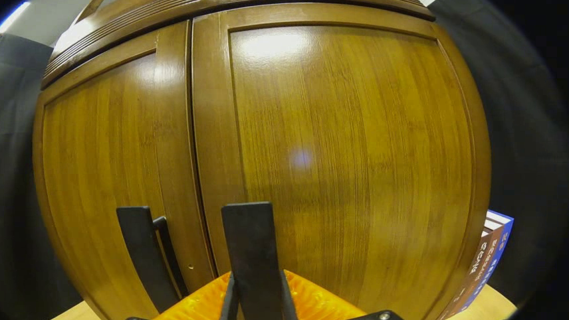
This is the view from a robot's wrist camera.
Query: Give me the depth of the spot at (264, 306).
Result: 11.9cm.
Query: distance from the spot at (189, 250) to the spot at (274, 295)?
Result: 8.4cm.
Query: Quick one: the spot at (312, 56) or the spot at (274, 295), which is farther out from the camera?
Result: The spot at (312, 56).
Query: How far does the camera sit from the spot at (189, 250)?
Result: 15.3cm.
